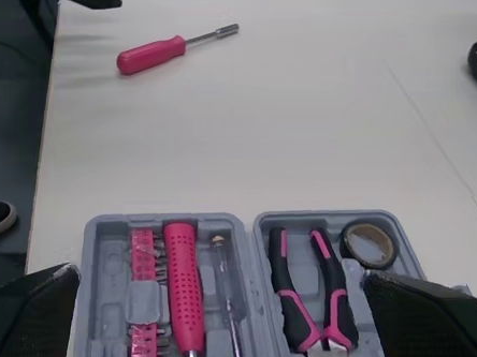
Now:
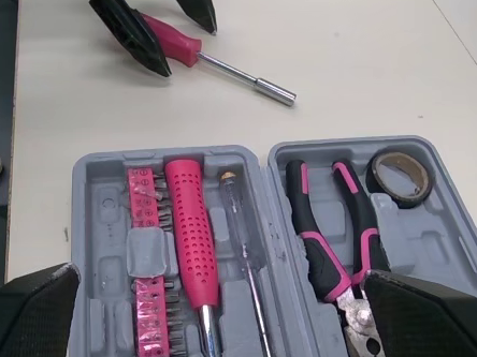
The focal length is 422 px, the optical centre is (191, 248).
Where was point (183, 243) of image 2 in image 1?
[175, 296]
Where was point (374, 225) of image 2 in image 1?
[343, 287]
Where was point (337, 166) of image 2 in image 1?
[314, 234]
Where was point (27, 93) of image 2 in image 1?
[50, 161]
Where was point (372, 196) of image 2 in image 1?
[342, 261]
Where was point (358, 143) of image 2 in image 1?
[332, 214]
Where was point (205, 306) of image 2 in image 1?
[191, 350]
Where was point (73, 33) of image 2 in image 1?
[93, 112]
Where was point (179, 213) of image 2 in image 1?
[174, 269]
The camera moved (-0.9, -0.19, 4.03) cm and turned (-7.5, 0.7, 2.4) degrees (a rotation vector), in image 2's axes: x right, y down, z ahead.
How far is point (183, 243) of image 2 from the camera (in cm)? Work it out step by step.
Match in image 1: (175, 296)
Lens distortion: small
With the camera's turn undone = (175, 296) rotated by (7.5, -0.7, -2.4) degrees = (171, 241)
Parallax in x = 171 − 183 = -12 px
Pixels from centre = 171 − 191 = -20 px
Depth = (focal length × move right − pixels from centre × move ahead) ÷ parallax = (422 × (-0.9) − (-20) × 4.03) ÷ (-12) = (-379.8 − (-80.6)) ÷ (-12) = -299.2 ÷ (-12) = 24.9 cm
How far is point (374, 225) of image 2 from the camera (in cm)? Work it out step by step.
Match in image 1: (343, 287)
Lens distortion: small
With the camera's turn undone = (343, 287) rotated by (7.5, -0.7, -2.4) degrees = (337, 225)
Parallax in x = 337 − 374 = -37 px
Pixels from centre = 337 − 191 = 146 px
Depth = (focal length × move right − pixels from centre × move ahead) ÷ parallax = (422 × (-0.9) − 146 × 4.03) ÷ (-37) = (-379.8 − 588.38) ÷ (-37) = -968.18 ÷ (-37) = 26.2 cm
